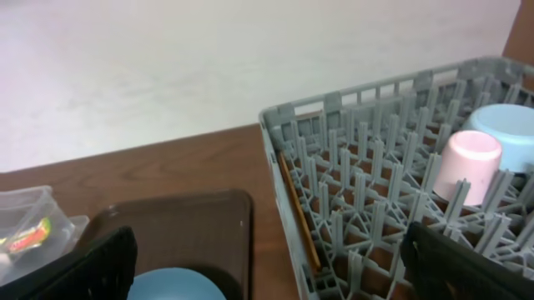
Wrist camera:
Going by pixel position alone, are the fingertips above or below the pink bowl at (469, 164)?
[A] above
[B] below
[B] below
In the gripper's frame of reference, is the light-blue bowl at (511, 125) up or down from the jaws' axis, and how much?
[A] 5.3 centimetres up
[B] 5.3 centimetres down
[B] 5.3 centimetres down
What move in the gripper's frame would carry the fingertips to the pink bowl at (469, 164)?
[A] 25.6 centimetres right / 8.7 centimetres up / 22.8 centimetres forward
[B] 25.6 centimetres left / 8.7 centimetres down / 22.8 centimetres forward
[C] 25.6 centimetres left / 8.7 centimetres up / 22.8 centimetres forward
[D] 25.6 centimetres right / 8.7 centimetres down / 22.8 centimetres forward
[D] 25.6 centimetres right / 8.7 centimetres down / 22.8 centimetres forward
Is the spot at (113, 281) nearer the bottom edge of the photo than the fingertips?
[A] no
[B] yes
[B] yes
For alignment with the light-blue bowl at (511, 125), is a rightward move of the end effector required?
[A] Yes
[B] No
[A] Yes
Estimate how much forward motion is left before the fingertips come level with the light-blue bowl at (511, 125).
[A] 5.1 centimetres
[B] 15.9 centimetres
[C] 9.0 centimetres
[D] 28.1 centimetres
[D] 28.1 centimetres
